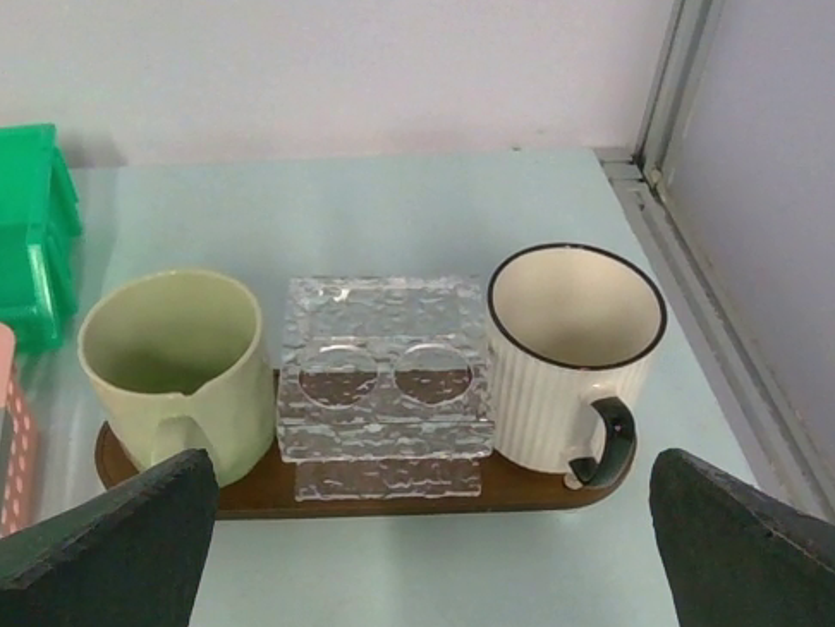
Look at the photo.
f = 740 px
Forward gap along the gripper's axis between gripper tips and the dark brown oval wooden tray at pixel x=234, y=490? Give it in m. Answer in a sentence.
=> Depth-wise, along the approach, the dark brown oval wooden tray at pixel x=234, y=490 lies in front of the fingers by 0.122m.
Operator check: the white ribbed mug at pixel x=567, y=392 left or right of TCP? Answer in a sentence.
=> To bring the tool in line with the white ribbed mug at pixel x=567, y=392, nudge it right.
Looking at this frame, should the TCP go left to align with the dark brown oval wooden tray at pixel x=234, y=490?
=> Yes
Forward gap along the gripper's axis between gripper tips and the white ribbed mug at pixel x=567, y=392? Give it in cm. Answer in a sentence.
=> For the fingertips to be even with the white ribbed mug at pixel x=567, y=392, the arm must advance 13.1cm.
